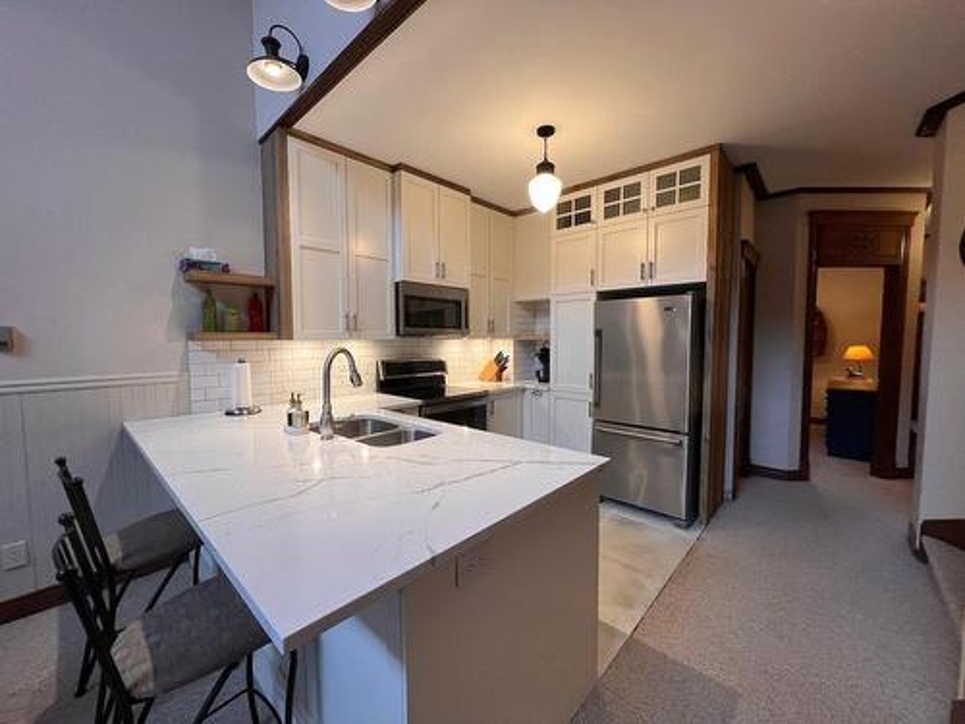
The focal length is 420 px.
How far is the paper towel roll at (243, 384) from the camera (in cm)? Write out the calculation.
Edge pixels: (239, 358), (243, 409)
Physical size ≈ 28.8 cm
Size in the image = √((243 - 239)² + (409 - 358)²) = 51 px
Depth = focal length × physical size / size in the image = 420 × 28.8 / 51 = 237.2 cm
